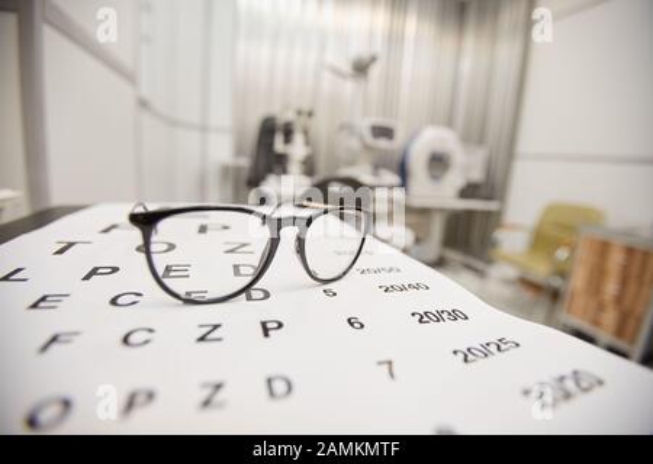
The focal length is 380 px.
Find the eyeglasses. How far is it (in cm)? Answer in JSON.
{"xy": [243, 247], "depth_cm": 27.3}
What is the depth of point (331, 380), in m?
0.150
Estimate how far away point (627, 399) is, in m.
0.153
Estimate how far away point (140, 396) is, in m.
0.139
